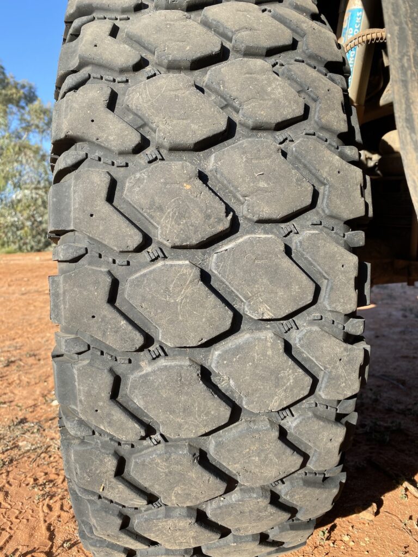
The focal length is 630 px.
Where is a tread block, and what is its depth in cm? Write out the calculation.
Position in the image: (177, 204)
Edges: (135, 174), (221, 233)
Apparent span = √((221 - 135)² + (233 - 174)²) = 104 px
Physical span ≈ 8.9 cm
Distance = focal length × physical span / apparent span = 630 × 8.9 / 104 = 53.9 cm
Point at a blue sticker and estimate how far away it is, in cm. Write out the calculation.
Position in the image: (351, 31)
Edges: (349, 85), (354, 7)
Apparent span = √((354 - 349)² + (85 - 7)²) = 78 px
Physical span ≈ 8.9 cm
Distance = focal length × physical span / apparent span = 630 × 8.9 / 78 = 71.9 cm
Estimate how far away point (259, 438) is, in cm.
56.8
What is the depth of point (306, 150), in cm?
57.1
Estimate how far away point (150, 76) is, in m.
0.57
